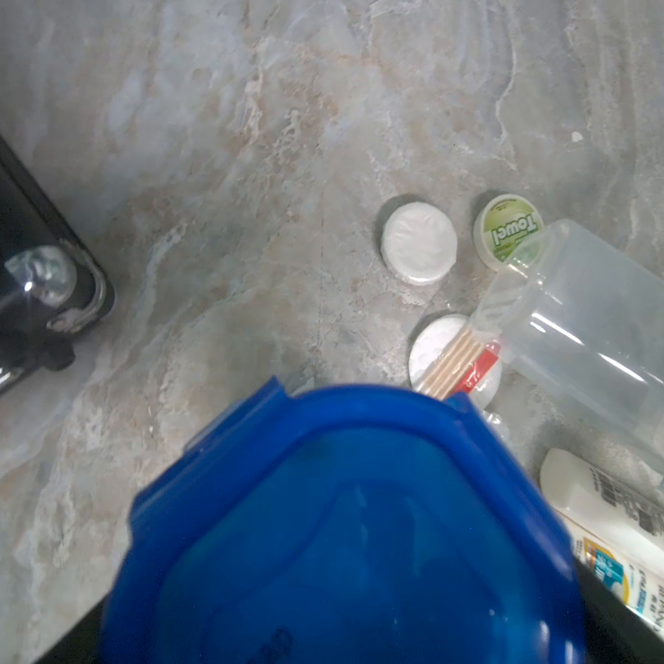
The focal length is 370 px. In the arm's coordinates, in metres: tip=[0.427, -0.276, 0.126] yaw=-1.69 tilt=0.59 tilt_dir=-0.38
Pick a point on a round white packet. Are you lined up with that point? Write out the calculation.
Round white packet: at (420, 243)
Spot straight below the gripper: (316, 455)
Gap right in the picture ~ 0.058 m
Gap up in the picture ~ 0.114 m
Picture right, in the arm's axes = (cos(yaw), sin(yaw)) = (cos(-1.69), sin(-1.69)) = (-0.119, -0.993)
Picture up, in the arm's axes = (-sin(yaw), cos(yaw)) = (0.993, -0.119)
Move = gap right * picture right + gap up * picture up = 0.058 * (-0.119, -0.993) + 0.114 * (0.993, -0.119) = (0.106, -0.071) m
Target = tip + move = (0.427, -0.276) + (0.106, -0.071) = (0.533, -0.347) m
Distance to move = sqrt(0.106**2 + (-0.071)**2) = 0.128 m
Lined up (within 0.02 m)? 0.128 >= 0.02, so no
